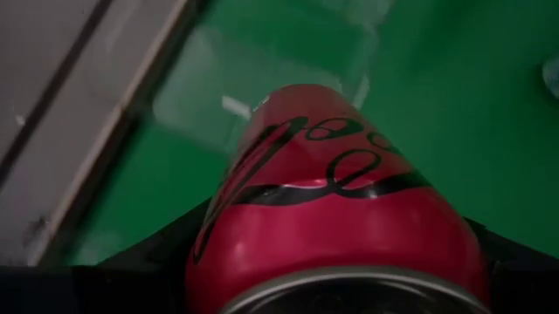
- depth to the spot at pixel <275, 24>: 39 cm
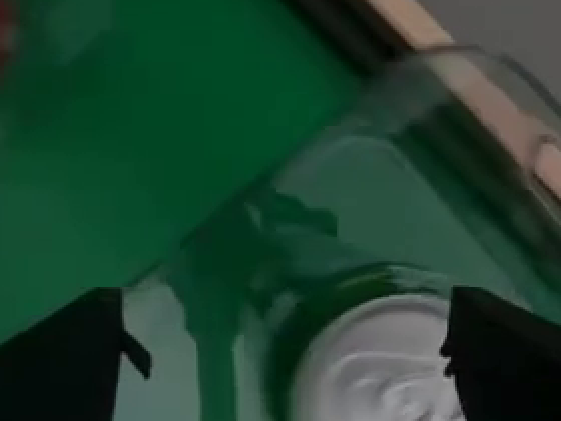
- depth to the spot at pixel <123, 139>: 28 cm
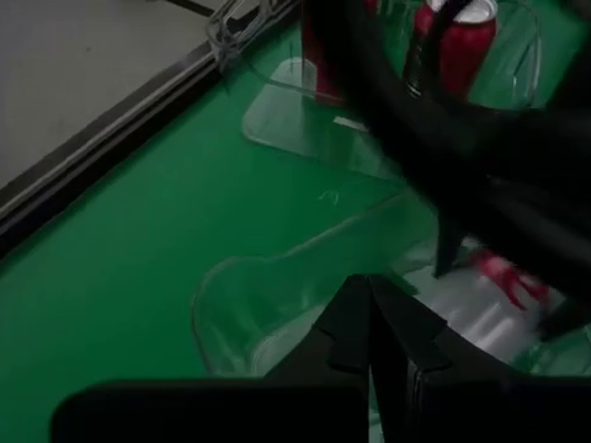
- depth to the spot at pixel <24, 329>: 31 cm
